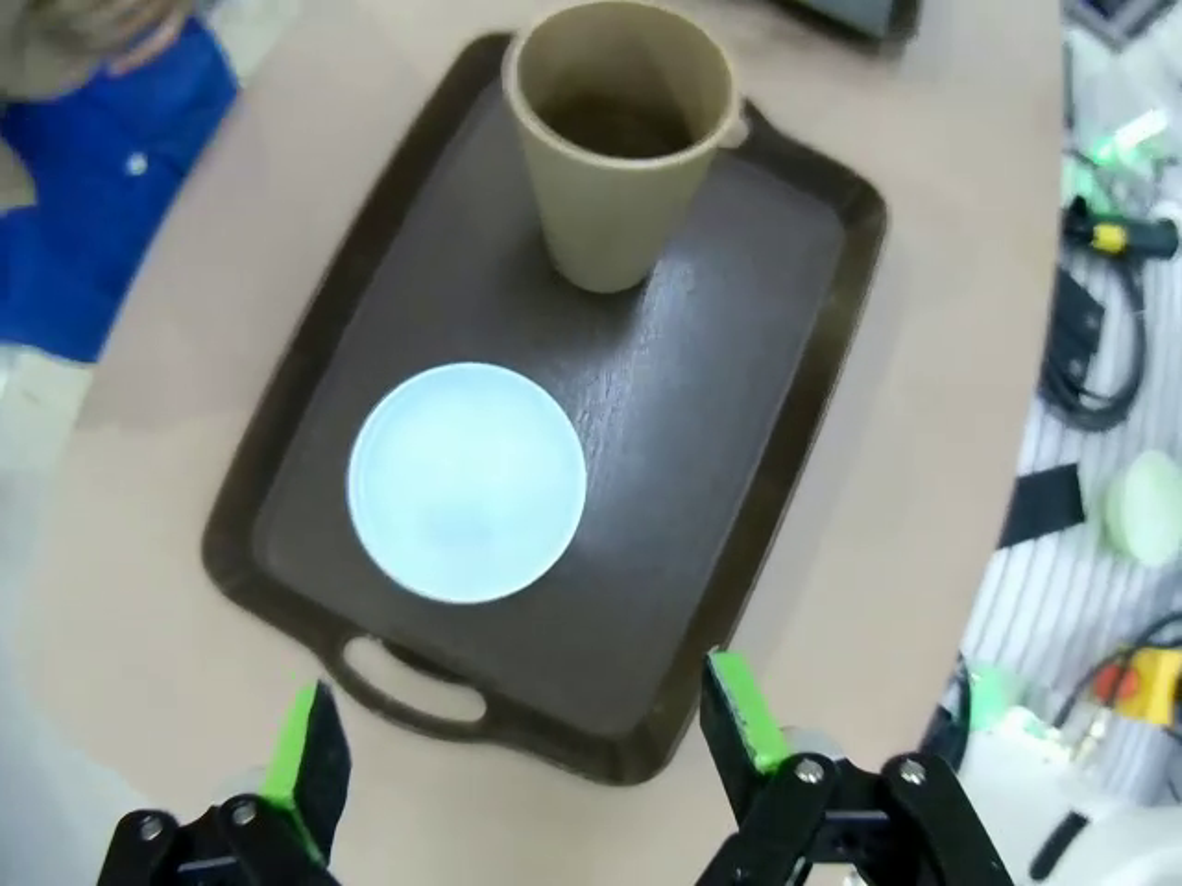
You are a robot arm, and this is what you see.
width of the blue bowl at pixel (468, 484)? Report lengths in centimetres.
Roughly 11.6 cm.
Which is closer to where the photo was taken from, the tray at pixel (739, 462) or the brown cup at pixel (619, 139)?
The brown cup.
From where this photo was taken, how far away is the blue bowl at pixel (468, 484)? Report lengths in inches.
Roughly 13.4 in.
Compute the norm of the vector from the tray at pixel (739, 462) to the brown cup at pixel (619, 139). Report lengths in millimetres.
Roughly 189 mm.
